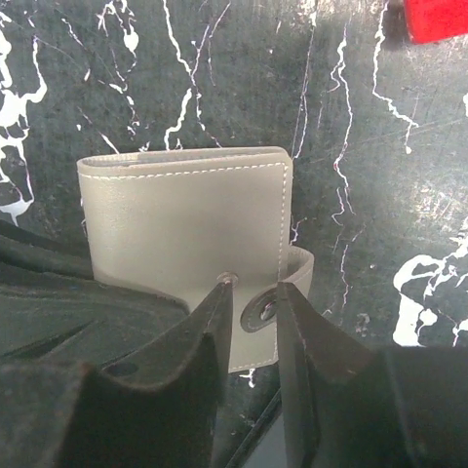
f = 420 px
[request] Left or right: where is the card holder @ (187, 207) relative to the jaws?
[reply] Left
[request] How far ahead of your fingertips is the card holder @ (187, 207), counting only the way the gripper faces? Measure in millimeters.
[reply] About 26 mm
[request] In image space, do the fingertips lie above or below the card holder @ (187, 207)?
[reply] Below
